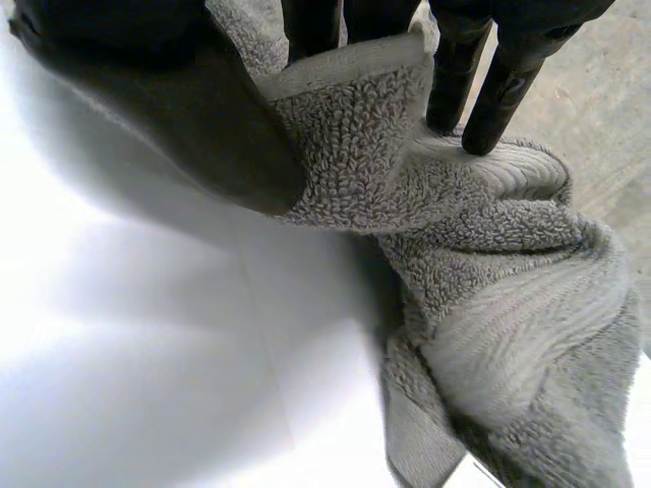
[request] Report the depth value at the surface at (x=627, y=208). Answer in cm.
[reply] 51.9 cm.
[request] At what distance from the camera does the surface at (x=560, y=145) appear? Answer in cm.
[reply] Roughly 58.8 cm.
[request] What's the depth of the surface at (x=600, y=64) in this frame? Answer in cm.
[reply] It's 56.3 cm away.
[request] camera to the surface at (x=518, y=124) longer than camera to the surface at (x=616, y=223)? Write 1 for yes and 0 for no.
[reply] 1
